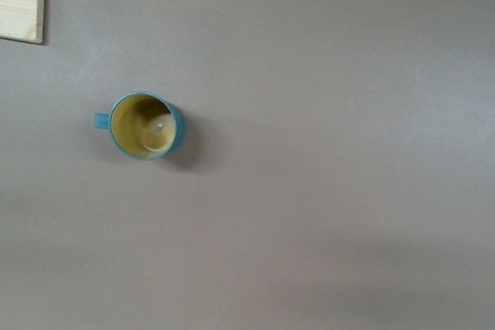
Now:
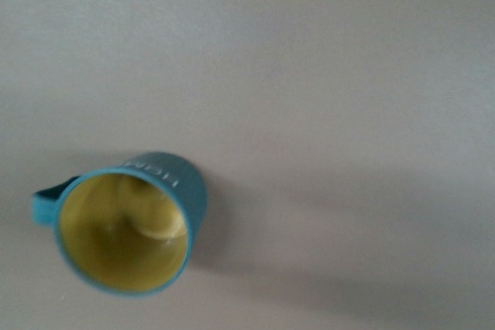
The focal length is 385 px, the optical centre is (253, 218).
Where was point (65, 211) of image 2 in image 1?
[114, 116]
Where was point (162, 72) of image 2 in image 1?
[157, 56]
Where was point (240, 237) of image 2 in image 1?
[205, 147]
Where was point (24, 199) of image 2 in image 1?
[79, 134]
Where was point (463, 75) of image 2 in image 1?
[316, 46]
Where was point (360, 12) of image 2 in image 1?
[258, 17]
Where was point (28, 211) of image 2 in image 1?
[82, 141]
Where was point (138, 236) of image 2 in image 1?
[147, 149]
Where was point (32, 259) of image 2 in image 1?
[83, 171]
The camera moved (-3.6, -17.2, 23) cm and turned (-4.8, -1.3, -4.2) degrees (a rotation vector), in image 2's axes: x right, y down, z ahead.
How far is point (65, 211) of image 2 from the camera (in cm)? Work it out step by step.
Match in image 1: (114, 116)
Lens distortion: small
Without the rotation = (114, 116) rotated by (4.8, 1.3, 4.2) degrees = (129, 72)
Parallax in y = 72 - 211 = -139 px
Pixels from centre = 72 - 218 = -146 px
Depth = (focal length * move down - pixels from centre * move ahead) / parallax = (385 * (-17.2) - (-146) * 23) / (-139) = (-6622 - (-3358)) / (-139) = -3264 / (-139) = 23.5 cm
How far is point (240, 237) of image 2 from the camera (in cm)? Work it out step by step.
Match in image 1: (205, 147)
Lens distortion: small
Without the rotation = (205, 147) rotated by (4.8, 1.3, 4.2) degrees = (220, 110)
Parallax in y = 110 - 237 = -127 px
Pixels from centre = 110 - 218 = -108 px
Depth = (focal length * move down - pixels from centre * move ahead) / parallax = (385 * (-17.2) - (-108) * 23) / (-127) = (-6622 - (-2484)) / (-127) = -4138 / (-127) = 32.6 cm
